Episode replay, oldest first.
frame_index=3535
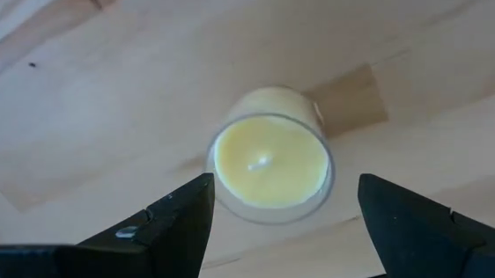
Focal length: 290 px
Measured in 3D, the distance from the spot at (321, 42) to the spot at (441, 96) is 6 cm.
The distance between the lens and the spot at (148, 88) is 15 cm.
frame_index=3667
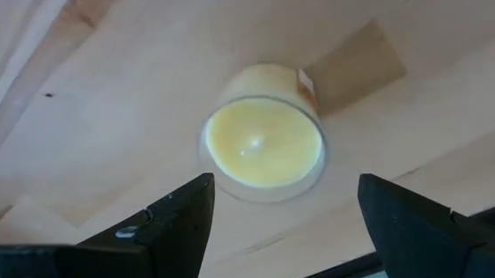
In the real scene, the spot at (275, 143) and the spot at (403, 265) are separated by 6 cm, point to point.
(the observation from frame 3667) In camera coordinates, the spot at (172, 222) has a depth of 7 cm.
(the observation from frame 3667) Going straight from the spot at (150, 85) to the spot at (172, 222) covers 10 cm.
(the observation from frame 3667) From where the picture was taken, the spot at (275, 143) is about 12 cm away.
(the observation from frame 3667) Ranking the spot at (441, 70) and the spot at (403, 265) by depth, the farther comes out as the spot at (441, 70).
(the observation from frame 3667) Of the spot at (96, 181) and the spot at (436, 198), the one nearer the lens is the spot at (436, 198).
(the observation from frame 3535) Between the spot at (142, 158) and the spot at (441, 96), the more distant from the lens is the spot at (142, 158).
